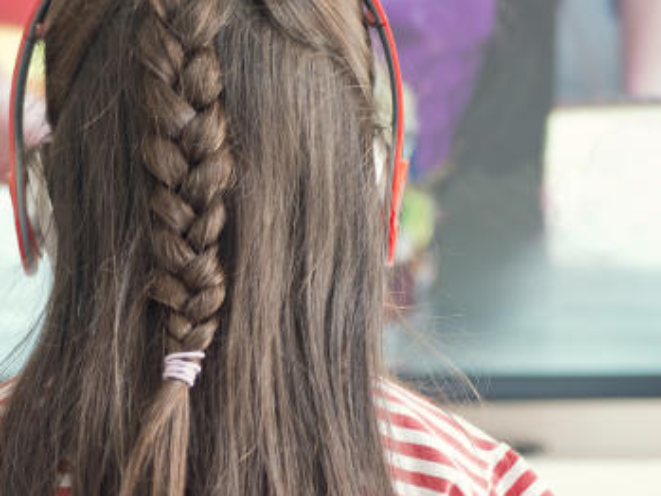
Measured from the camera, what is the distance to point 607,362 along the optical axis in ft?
6.29

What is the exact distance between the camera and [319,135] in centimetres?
80

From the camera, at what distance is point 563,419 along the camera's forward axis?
206cm

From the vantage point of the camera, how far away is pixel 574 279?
75.4 inches

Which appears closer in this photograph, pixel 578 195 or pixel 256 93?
pixel 256 93

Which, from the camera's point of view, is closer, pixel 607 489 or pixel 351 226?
pixel 351 226

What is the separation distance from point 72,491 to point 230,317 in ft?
0.37

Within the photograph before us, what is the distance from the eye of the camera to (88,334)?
0.77 m

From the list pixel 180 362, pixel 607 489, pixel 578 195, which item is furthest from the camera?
pixel 578 195

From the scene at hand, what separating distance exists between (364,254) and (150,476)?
0.54 feet

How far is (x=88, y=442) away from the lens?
746 millimetres

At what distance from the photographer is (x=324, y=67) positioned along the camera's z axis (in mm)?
796

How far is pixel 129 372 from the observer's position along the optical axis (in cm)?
76

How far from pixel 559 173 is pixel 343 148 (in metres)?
1.14

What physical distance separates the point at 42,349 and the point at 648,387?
125cm

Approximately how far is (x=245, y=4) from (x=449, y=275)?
1.15m

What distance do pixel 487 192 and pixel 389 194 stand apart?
3.49ft

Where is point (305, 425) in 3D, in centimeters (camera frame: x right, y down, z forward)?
(-1, 8, 77)

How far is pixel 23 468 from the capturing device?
752 mm

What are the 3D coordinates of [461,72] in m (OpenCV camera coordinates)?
(0.15, -0.20, 1.90)

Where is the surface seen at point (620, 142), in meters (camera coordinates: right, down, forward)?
(0.33, -0.12, 1.93)

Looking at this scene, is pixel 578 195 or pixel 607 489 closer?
pixel 607 489

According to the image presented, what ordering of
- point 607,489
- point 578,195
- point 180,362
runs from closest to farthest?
point 180,362, point 607,489, point 578,195
